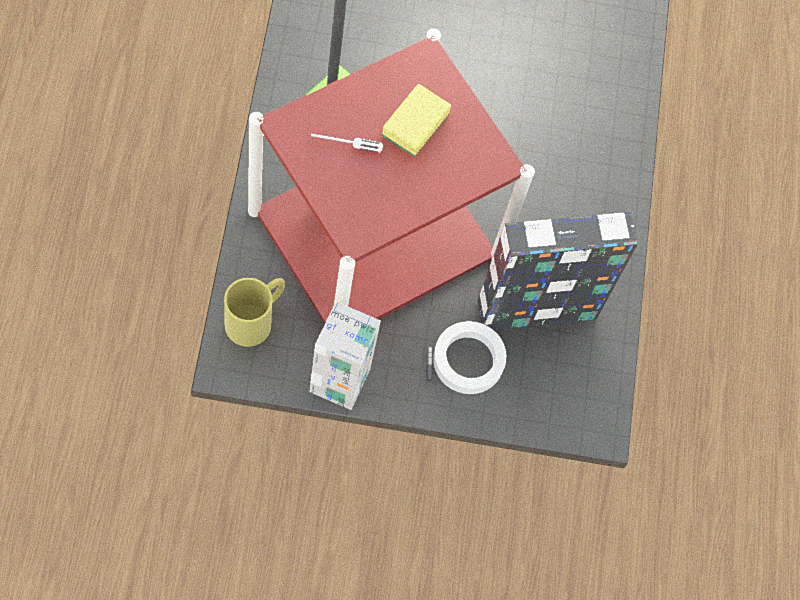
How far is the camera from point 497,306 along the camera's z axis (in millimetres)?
2382

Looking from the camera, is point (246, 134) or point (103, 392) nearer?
point (246, 134)

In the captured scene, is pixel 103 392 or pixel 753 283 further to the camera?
pixel 753 283

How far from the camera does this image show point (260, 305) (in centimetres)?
243.4

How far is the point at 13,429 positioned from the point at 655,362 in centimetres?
135.9

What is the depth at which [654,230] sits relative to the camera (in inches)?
140.18

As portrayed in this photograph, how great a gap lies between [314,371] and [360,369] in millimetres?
93

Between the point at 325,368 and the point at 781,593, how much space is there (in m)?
1.413

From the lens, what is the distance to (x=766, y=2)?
3.828 metres

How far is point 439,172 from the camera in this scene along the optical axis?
2.232 m

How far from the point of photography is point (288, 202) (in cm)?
250.7

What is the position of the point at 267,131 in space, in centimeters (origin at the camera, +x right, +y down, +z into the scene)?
(-18.6, -23.6, 223.1)

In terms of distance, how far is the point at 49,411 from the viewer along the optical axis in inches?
128.66

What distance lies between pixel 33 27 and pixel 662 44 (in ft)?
5.182

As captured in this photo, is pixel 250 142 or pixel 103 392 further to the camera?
pixel 103 392

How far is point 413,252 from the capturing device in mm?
2493

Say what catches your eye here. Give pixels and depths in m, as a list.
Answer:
- sponge [416,120]: 2.229 m
- box [343,355]: 2.216 m

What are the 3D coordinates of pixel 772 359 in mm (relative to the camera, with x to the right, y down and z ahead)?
(810, 129, 3465)
